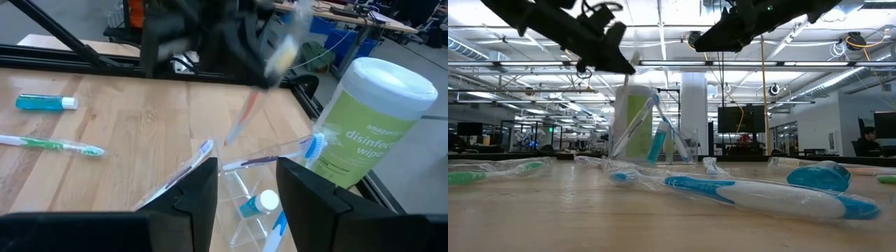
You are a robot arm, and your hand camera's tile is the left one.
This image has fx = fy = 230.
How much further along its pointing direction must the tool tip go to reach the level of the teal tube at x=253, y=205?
14.7 centimetres
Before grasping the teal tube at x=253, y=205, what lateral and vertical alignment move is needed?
right 2.7 centimetres, down 14.5 centimetres
